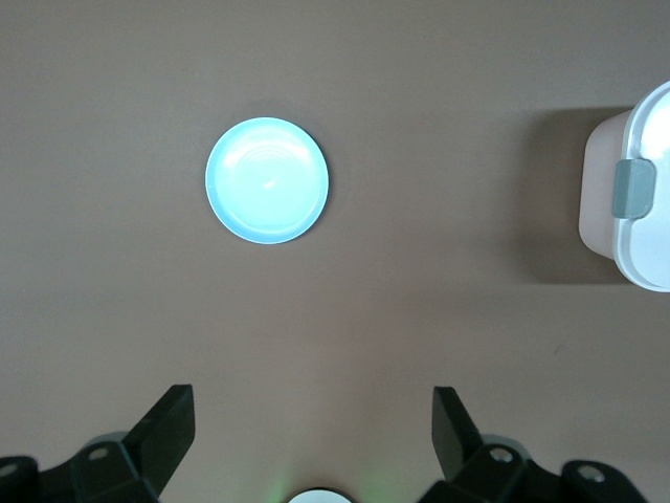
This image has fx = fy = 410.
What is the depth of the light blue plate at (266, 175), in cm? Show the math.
Real size ≈ 18.6 cm
Opposite edges: (222, 136), (311, 225)
Size in the image = √((311 - 222)² + (225 - 136)²) = 126 px
Depth = focal length · real size / size in the image = 410 · 18.6 / 126 = 60.5 cm
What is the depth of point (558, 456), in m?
0.67
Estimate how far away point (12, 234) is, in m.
0.66
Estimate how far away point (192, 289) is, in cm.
65.8
